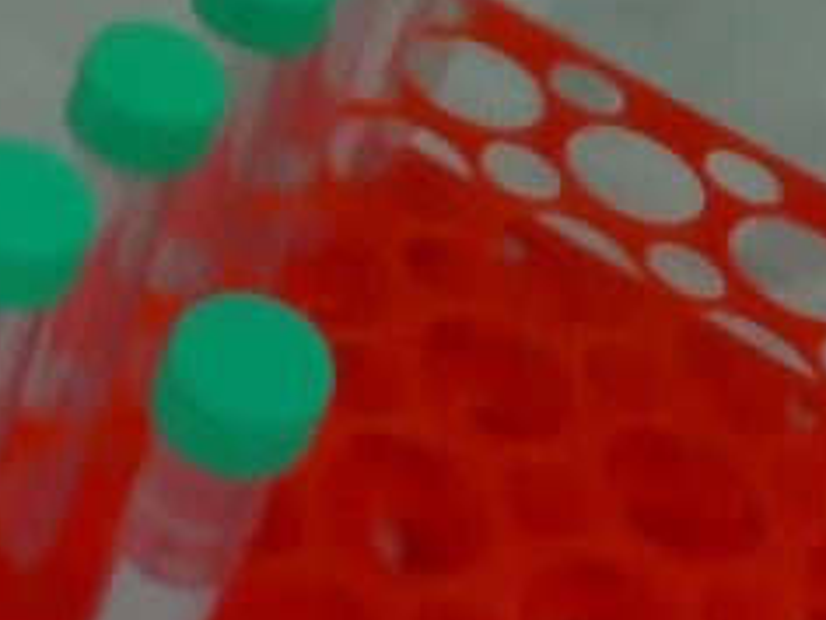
Before I do anything, I need to know how wide the cap near (246, 376) is. Tell me briefly. Answer: 2.0 cm, roughly.
What's the camera's distance to the cap near (246, 376)? Tell me briefly. Answer: Somewhere near 25.5 cm.
